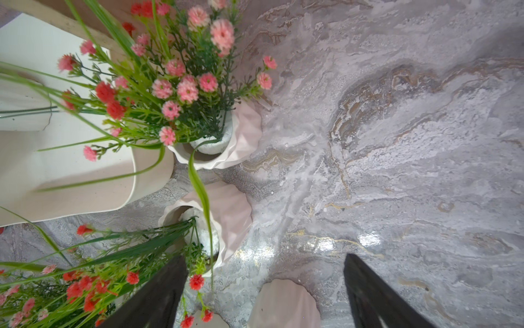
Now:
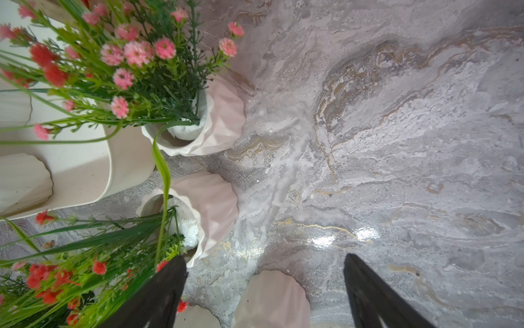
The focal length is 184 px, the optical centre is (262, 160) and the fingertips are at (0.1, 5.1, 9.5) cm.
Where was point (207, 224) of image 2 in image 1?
[227, 235]
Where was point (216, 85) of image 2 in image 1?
[240, 104]
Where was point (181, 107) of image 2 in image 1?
[210, 126]
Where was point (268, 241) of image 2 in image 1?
[281, 251]
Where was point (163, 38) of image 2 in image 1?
[207, 73]
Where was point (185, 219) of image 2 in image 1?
[204, 229]
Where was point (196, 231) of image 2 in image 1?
[215, 241]
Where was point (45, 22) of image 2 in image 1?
[101, 56]
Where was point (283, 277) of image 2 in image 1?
[295, 287]
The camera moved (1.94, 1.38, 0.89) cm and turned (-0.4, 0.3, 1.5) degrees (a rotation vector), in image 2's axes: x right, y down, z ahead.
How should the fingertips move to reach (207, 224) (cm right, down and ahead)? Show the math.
In image 1: (227, 235)
Lens distortion: small
Without the rotation = (227, 235) rotated by (0.4, -0.3, -1.5) degrees = (228, 234)
Disparity in x = 228 − 207 = 21 px
Pixels from centre = 228 − 262 = -34 px
Depth = (focal length × move right − pixels from centre × move ahead) ÷ disparity = (184 × 1.94 − (-34) × 0.89) ÷ 21 = (356.96 − (-30.26)) ÷ 21 = 387.22 ÷ 21 = 18.4 cm
Right of the camera ≈ -5.5 cm
Down from the camera ≈ 5.9 cm
From the fingertips = (right, down, depth) − fingertips = (-5.5, 5.9, 18.4) − (0.1, 5.1, 9.5) = (-5.6, 0.8, 8.9) cm
Would closing now pinch that exact spot? no
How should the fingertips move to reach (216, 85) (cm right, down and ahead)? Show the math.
In image 1: (240, 104)
Lens distortion: small
Without the rotation = (240, 104) rotated by (0.4, -0.3, -1.5) degrees = (237, 103)
Disparity in x = 237 − 216 = 21 px
Pixels from centre = 237 − 262 = -25 px
Depth = (focal length × move right − pixels from centre × move ahead) ÷ disparity = (184 × 1.94 − (-25) × 0.89) ÷ 21 = (356.96 − (-22.25)) ÷ 21 = 379.21 ÷ 21 = 18.1 cm
Right of the camera ≈ -4.5 cm
Down from the camera ≈ -6.8 cm
From the fingertips = (right, down, depth) − fingertips = (-4.5, -6.8, 18.1) − (0.1, 5.1, 9.5) = (-4.6, -11.9, 8.6) cm
Would closing now pinch that exact spot? no
